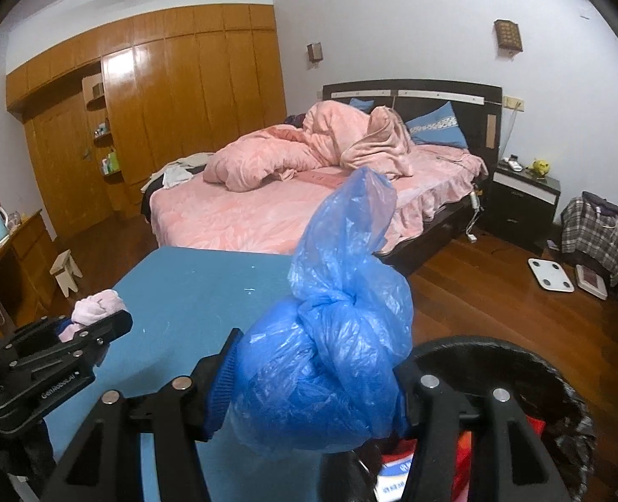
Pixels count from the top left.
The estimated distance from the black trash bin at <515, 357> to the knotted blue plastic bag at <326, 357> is 34.9 cm.
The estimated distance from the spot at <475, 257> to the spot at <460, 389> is 124.6 cm.
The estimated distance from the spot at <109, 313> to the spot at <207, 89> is 333.8 cm.
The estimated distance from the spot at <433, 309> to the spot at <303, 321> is 108.2 cm.
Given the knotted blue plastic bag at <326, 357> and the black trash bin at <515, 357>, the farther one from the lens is the black trash bin.
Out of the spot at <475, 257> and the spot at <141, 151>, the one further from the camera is the spot at <141, 151>.
